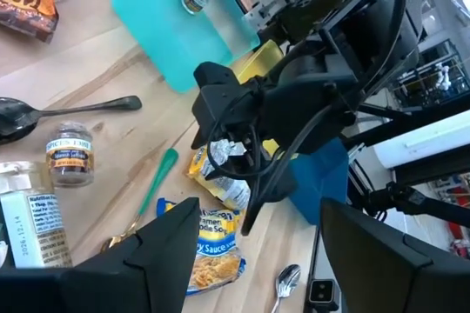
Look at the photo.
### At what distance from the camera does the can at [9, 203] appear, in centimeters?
Roughly 19.9 centimeters from the viewpoint.

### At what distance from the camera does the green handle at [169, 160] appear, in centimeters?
Roughly 39.0 centimeters from the viewpoint.

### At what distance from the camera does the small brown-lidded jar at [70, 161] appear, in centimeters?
Roughly 25.7 centimeters from the viewpoint.

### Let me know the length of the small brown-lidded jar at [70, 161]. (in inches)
Probably 2.5 inches.

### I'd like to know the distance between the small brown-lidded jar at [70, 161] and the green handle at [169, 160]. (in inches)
About 5.7 inches.

